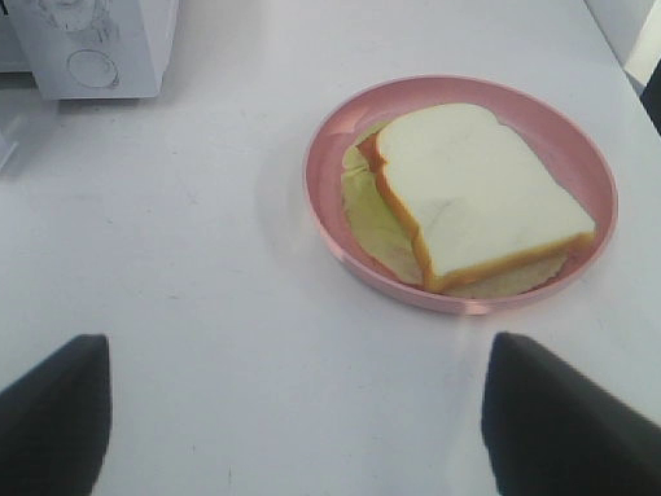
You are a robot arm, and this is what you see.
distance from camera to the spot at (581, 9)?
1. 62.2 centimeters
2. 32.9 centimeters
1. 62.2 centimeters
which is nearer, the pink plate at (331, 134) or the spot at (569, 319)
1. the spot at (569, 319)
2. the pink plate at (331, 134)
1. the spot at (569, 319)
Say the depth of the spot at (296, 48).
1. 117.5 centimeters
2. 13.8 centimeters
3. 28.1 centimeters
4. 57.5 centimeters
4. 57.5 centimeters
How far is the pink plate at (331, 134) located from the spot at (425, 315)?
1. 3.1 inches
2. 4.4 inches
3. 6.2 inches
3. 6.2 inches
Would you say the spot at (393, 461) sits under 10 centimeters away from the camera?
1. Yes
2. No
2. No
